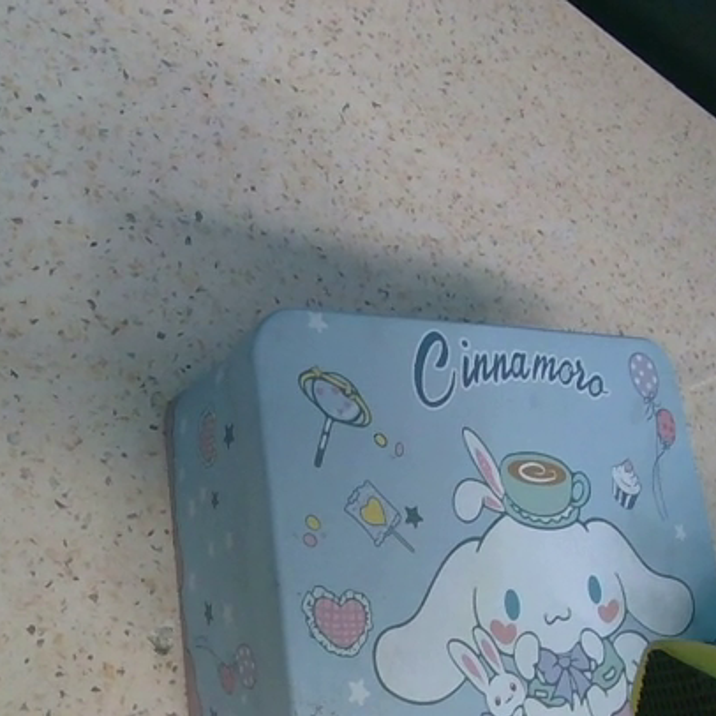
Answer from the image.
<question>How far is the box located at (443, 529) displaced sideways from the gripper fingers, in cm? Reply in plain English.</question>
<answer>To be in line with the box located at (443, 529), the fingertips should slide 4.1 cm right.</answer>
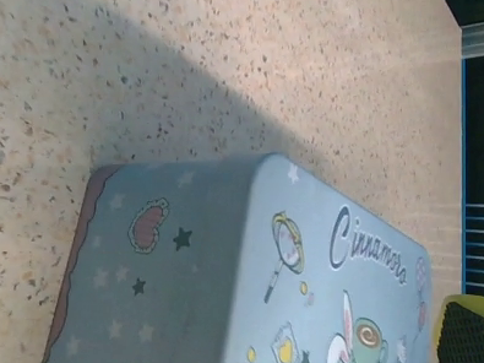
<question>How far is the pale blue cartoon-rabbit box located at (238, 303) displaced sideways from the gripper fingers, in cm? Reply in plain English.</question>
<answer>To be in line with the pale blue cartoon-rabbit box located at (238, 303), the fingertips should slide 1.0 cm right.</answer>
